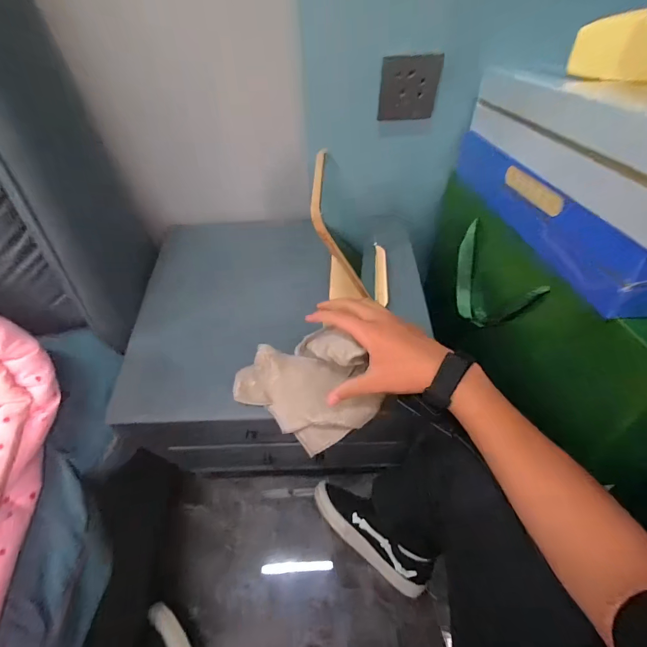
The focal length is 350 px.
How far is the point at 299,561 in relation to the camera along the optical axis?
0.744 metres

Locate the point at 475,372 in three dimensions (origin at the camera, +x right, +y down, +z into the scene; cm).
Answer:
(15.8, 5.1, 35.9)

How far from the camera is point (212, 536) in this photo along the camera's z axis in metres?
0.743

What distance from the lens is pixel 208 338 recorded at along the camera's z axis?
593 millimetres

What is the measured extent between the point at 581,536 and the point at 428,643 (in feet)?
1.795

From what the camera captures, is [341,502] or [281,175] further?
[341,502]

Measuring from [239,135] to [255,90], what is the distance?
0.254ft

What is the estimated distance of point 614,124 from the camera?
1.254 ft

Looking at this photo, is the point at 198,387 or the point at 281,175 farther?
the point at 281,175

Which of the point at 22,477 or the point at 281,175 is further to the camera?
the point at 281,175

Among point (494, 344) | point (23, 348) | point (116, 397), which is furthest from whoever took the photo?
point (494, 344)

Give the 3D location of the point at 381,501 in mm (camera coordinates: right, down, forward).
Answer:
(118, 358, 698)

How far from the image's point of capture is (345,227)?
668 mm

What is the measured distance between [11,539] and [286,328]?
450 millimetres

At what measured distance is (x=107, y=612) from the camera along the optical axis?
48.9cm

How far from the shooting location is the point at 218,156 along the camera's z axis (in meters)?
0.608

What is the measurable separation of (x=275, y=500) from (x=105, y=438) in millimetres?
425

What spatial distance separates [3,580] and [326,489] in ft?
1.698

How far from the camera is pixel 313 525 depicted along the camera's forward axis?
775mm

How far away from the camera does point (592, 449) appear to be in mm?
452

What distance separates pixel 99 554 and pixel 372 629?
0.540 m

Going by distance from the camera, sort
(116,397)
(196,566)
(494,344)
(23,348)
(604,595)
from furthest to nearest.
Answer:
(196,566) → (494,344) → (116,397) → (23,348) → (604,595)

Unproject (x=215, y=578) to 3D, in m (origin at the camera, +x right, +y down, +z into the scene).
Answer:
(-0.222, 0.524, 0.710)
